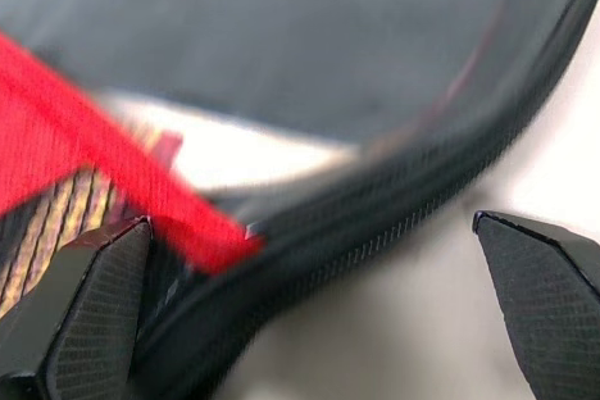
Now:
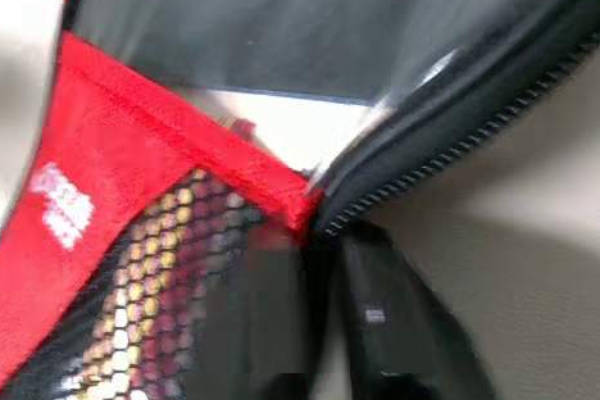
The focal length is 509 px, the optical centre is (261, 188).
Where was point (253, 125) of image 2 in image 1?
moved
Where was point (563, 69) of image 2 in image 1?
on the gripper
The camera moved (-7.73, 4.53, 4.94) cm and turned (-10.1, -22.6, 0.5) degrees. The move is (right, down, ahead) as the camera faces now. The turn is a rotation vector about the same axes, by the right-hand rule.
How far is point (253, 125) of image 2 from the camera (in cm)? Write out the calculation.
In image 1: it moved, so can't triangulate
Depth ≈ 11.0 cm
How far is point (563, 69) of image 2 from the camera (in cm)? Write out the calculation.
In image 1: it moves with the camera, so can't triangulate
Depth ≈ 6.8 cm
